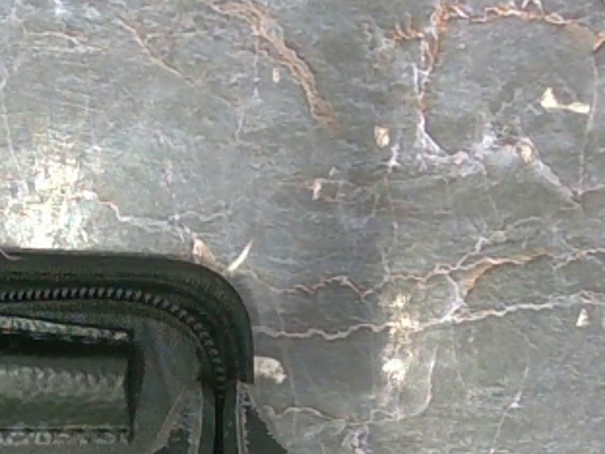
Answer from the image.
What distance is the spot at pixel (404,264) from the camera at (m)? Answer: Estimated at 0.152 metres.
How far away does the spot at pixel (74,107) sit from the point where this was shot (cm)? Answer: Approximately 14.8 centimetres.
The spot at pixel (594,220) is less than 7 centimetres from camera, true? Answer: no
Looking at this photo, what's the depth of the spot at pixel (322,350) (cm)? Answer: Estimated at 15.4 centimetres.
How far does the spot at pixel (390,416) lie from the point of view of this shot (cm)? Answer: About 15.5 centimetres from the camera.
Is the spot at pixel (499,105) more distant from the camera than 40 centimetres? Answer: no
